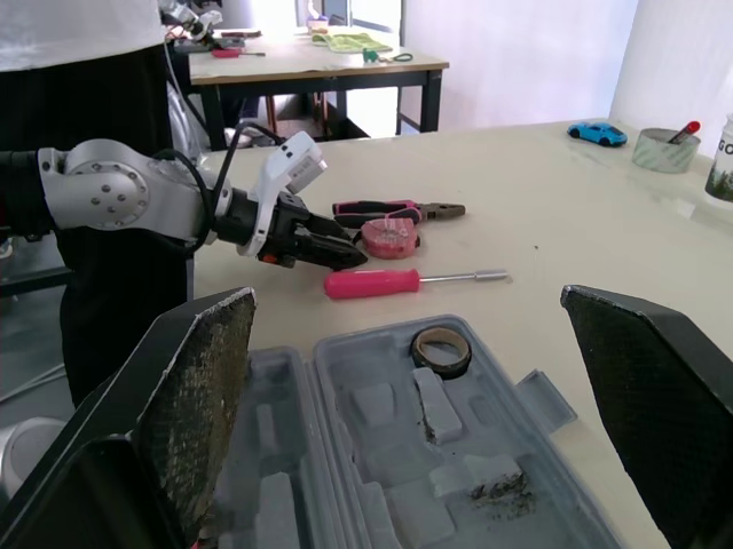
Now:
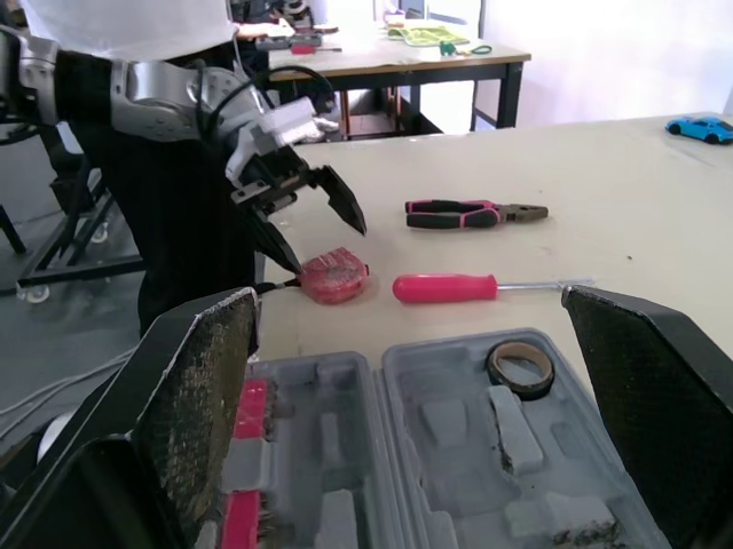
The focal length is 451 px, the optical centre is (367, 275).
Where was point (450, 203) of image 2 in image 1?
[375, 203]
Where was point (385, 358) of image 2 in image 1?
[316, 350]
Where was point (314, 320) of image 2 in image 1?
hidden
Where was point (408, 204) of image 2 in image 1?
[335, 205]
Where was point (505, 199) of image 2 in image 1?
[426, 199]
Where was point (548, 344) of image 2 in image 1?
[465, 328]
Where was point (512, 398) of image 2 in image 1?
[434, 378]
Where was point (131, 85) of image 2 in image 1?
moved
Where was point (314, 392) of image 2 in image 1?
[249, 386]
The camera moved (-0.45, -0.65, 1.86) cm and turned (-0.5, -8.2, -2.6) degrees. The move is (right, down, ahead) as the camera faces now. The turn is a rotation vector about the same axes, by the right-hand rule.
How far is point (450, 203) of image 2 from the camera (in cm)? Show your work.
Match in image 1: (375, 203)
Lens distortion: small
Without the rotation = (375, 203) rotated by (0.5, 8.2, 2.6) degrees = (444, 200)
Parallax in x = 444 - 450 = -6 px, too small to triangulate
Depth ~ 49.1 cm
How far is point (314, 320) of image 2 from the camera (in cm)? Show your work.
Match in image 1: hidden, so can't triangulate
Depth ~ 35.7 cm
